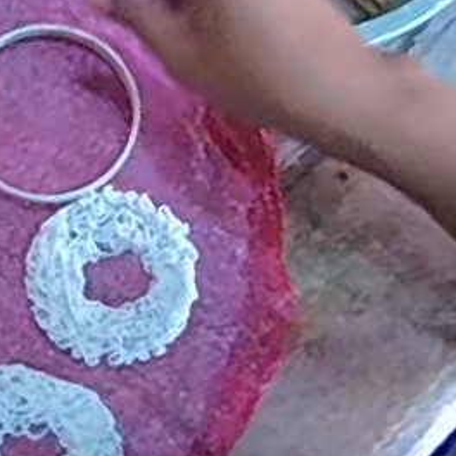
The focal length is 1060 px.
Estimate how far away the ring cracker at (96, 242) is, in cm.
49.7
